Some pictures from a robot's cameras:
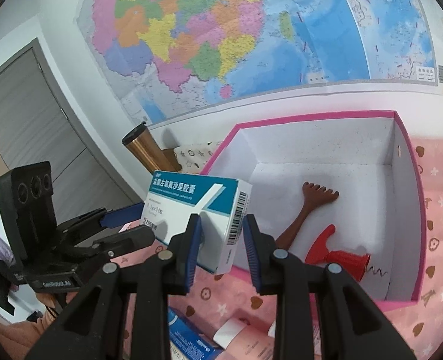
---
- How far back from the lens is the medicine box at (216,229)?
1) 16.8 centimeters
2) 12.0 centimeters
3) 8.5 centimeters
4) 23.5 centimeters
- 2)
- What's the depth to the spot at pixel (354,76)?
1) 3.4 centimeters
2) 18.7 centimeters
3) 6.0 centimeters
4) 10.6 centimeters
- 2)
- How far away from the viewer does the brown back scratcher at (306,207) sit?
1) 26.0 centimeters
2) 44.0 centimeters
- 1)
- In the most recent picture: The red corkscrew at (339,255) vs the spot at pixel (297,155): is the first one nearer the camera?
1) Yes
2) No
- 1)
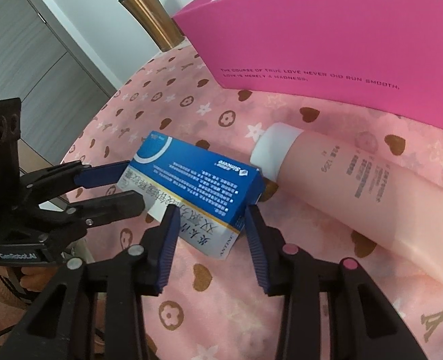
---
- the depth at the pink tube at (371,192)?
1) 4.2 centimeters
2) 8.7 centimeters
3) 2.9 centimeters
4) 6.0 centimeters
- 2)
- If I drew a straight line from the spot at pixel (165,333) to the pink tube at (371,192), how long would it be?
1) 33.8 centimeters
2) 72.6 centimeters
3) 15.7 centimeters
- 3)
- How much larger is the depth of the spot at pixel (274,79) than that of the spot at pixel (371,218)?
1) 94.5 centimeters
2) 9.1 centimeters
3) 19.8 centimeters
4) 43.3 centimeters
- 2)
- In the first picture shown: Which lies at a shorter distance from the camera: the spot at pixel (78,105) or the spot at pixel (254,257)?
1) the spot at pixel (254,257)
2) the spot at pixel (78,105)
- 1)
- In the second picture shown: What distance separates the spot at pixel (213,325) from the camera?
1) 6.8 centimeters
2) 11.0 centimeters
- 2)
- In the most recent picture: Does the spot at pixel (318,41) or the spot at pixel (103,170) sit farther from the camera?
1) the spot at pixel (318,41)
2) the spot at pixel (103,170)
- 2)
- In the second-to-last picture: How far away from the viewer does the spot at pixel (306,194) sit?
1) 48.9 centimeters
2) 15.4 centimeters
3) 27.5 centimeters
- 3)
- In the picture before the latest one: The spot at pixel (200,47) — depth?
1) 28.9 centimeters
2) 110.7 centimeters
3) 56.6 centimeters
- 1)
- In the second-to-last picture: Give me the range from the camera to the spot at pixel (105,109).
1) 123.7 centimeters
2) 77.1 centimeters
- 2)
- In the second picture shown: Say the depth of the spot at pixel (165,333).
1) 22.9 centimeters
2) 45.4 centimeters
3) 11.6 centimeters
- 3)
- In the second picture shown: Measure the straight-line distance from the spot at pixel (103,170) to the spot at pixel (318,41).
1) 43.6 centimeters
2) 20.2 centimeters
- 2)
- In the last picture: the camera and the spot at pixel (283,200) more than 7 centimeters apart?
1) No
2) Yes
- 2)
